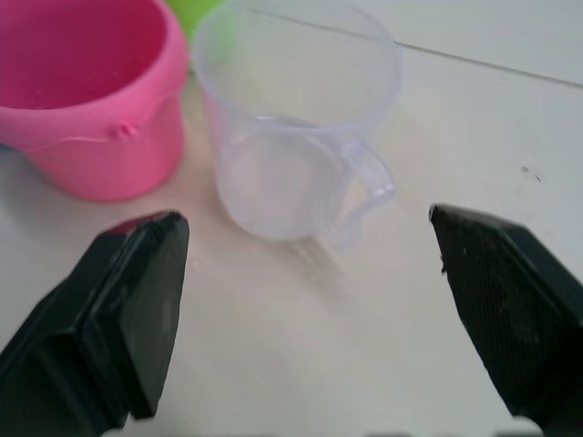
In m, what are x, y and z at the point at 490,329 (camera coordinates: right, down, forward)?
(0.040, 0.023, 0.071)

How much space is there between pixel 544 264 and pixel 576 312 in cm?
1.0

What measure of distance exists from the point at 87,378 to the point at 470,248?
0.258 feet

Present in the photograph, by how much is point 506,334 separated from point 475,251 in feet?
0.059

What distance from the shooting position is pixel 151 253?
70 millimetres

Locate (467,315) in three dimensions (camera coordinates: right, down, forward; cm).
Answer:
(4.0, 2.3, 8.0)

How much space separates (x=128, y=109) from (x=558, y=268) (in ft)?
0.540

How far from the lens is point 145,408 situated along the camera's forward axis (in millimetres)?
67

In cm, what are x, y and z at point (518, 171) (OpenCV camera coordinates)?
(18.3, -3.5, 28.2)

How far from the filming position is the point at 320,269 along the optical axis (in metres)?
0.224

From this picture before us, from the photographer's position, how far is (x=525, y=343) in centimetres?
6.2

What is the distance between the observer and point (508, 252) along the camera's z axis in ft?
0.217

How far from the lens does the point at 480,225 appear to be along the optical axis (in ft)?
0.248

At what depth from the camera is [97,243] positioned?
68 mm

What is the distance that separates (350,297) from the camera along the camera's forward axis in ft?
0.700

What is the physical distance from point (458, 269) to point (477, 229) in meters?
0.013

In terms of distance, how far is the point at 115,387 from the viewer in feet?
0.200
